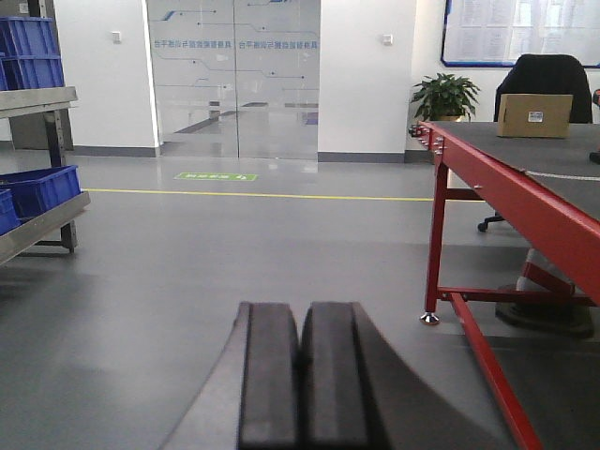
sensor-to-package distance (feet): 5.3
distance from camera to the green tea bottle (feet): Green tea bottle not visible.
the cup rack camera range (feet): Not found.
